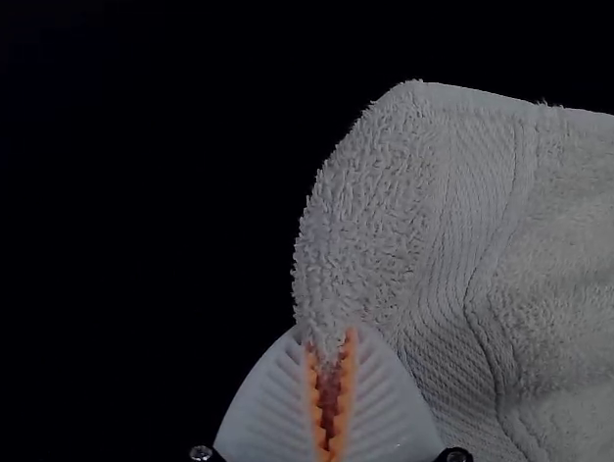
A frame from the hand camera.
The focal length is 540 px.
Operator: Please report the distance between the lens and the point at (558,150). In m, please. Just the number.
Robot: 0.165
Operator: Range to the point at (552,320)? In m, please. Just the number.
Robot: 0.155
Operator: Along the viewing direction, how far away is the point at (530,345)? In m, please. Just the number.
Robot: 0.153
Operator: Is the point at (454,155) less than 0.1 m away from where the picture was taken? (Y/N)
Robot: N
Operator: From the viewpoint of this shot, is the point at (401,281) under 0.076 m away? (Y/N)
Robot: N
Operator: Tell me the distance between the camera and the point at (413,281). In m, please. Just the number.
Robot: 0.151
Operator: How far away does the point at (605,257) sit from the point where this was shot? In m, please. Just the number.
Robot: 0.161
